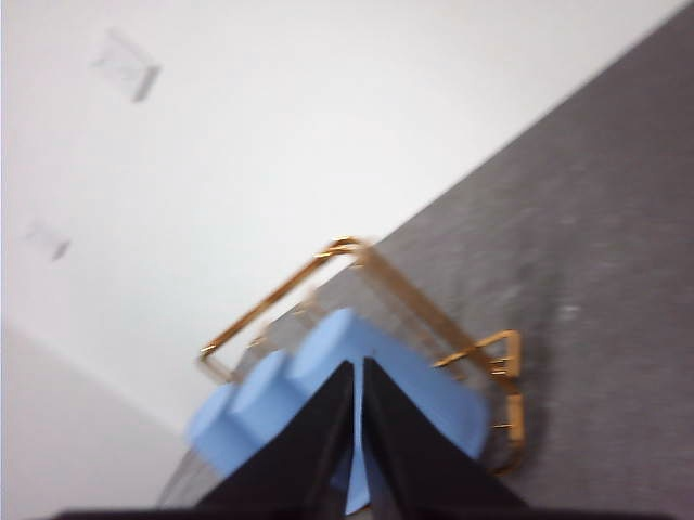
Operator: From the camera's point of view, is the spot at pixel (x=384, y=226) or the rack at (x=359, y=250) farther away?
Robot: The spot at pixel (x=384, y=226)
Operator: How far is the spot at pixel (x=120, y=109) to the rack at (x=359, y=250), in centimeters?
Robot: 74.7 centimeters
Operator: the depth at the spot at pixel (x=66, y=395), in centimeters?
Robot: 129.0 centimeters
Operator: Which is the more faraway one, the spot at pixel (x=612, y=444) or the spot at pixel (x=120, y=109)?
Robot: The spot at pixel (x=120, y=109)
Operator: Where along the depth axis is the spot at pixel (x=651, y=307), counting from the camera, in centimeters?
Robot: 31.5 centimeters
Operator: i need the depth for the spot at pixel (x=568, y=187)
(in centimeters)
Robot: 49.4 centimeters
